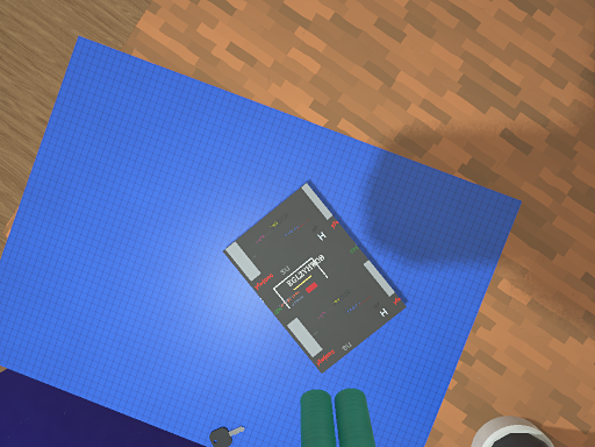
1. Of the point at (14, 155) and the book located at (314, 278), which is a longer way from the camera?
The point at (14, 155) is the more distant one.
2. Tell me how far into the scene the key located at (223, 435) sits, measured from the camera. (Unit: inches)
Roughly 16.6 in.
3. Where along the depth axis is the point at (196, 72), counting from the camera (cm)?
Depth: 41.5 cm.
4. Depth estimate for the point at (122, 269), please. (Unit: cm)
About 42.2 cm.
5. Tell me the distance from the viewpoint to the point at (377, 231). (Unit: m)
0.413 m from the camera.
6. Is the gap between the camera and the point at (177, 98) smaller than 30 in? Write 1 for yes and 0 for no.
1
